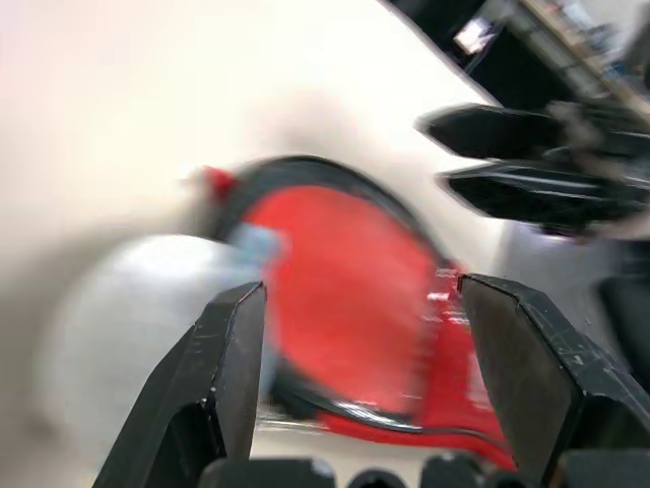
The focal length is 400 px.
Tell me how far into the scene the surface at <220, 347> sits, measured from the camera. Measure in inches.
Around 2.7 inches.
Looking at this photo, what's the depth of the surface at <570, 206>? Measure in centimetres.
I'd estimate 17.6 centimetres.
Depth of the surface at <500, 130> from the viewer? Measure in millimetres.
Looks like 216 millimetres.
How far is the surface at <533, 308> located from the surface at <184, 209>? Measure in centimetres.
The distance is about 18.7 centimetres.
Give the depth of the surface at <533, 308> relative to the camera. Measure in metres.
The surface at <533, 308> sits about 0.076 metres away.
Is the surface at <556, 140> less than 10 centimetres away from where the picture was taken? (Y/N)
N.
